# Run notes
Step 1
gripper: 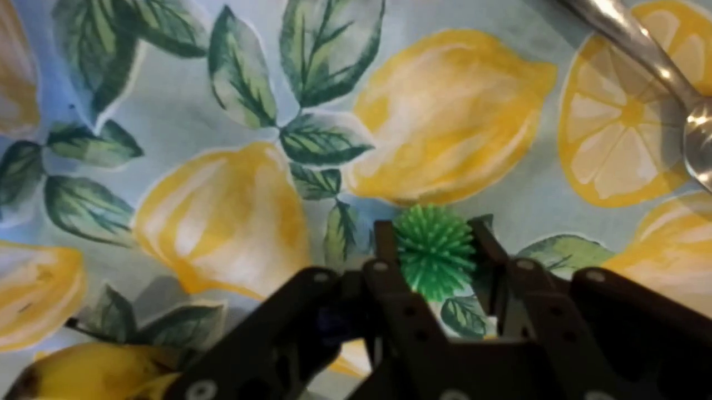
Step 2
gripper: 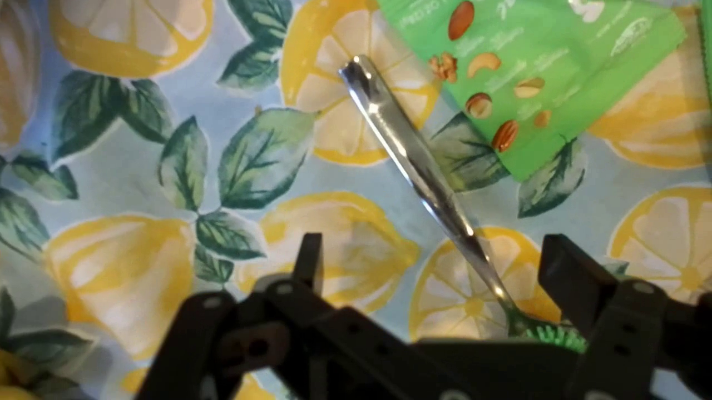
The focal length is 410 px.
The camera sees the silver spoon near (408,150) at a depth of 18.6 cm.
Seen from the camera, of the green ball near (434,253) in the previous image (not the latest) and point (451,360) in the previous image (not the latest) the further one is the green ball near (434,253) in the previous image (not the latest).
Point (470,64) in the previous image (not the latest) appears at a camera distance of 15.4 cm.
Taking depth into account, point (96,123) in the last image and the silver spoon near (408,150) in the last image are 14.1 cm apart.
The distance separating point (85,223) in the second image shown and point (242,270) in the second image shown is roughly 7.1 cm.
